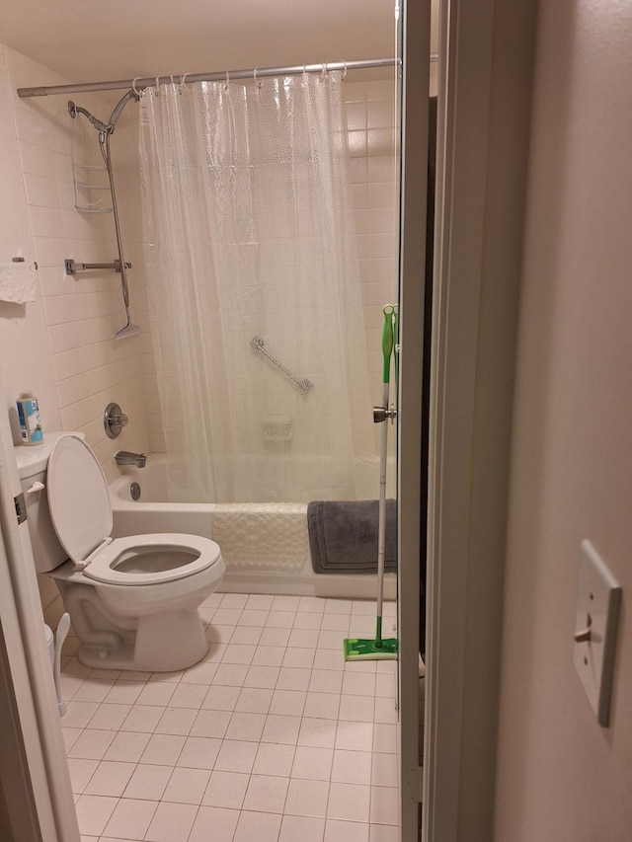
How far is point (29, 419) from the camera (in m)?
2.113
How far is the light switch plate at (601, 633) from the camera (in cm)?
45.4
